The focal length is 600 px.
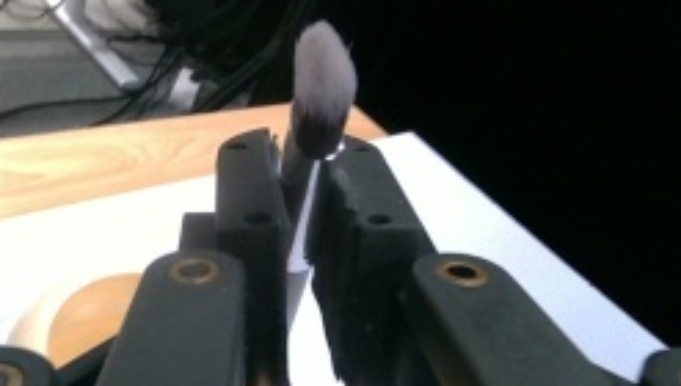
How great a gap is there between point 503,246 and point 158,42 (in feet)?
6.20

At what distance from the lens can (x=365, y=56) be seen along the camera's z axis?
1.73m

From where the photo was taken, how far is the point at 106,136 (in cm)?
48.6

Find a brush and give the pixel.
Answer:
[315,86]

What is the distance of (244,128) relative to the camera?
23.78 inches

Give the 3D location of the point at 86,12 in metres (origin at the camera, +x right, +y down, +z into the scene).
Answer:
(-0.918, -0.656, 2.115)

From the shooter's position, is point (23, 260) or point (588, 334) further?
point (588, 334)

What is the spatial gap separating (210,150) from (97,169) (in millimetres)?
119

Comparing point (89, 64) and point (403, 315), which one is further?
point (89, 64)

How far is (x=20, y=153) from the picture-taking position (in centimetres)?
42.0

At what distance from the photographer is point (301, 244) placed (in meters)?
0.11

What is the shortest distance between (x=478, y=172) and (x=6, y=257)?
1.34m

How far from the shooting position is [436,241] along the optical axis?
561 millimetres

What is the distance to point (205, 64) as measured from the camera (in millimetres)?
2057

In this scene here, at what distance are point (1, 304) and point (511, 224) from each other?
1.692ft

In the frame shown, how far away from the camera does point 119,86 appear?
1795 millimetres

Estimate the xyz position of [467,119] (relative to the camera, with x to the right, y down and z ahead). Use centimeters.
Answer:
(30.6, -17.7, 155.0)

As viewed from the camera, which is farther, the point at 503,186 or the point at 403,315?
the point at 503,186
